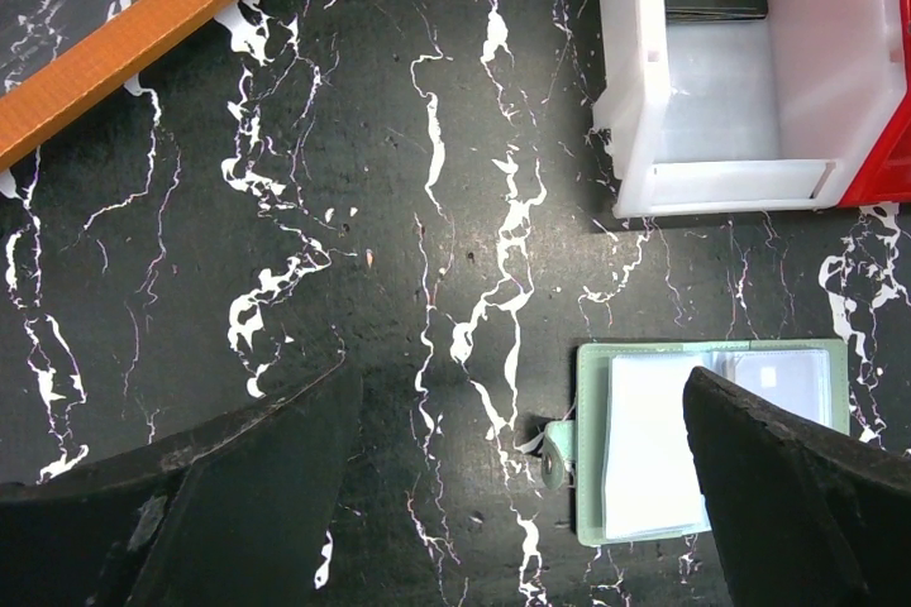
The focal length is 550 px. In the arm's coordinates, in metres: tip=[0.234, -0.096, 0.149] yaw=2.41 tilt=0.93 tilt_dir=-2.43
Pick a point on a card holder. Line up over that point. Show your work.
Card holder: at (588, 507)
Where the gripper would land: (477, 353)
Gap right in the picture ~ 0.057 m
Gap up in the picture ~ -0.080 m
Picture right, in the arm's axes = (cos(yaw), sin(yaw)) = (cos(2.41), sin(2.41)) = (-0.744, 0.668)
Picture up, in the arm's axes = (-sin(yaw), cos(yaw)) = (-0.668, -0.744)
Move = gap right * picture right + gap up * picture up = 0.057 * (-0.744, 0.668) + (-0.080) * (-0.668, -0.744) = (0.011, 0.098) m
Target = tip + move = (0.234, -0.096) + (0.011, 0.098) = (0.245, 0.002) m
Length of the move = sqrt(0.011**2 + 0.098**2) = 0.099 m
Lined up already (within 0.02 m)? 0.099 >= 0.02, so no
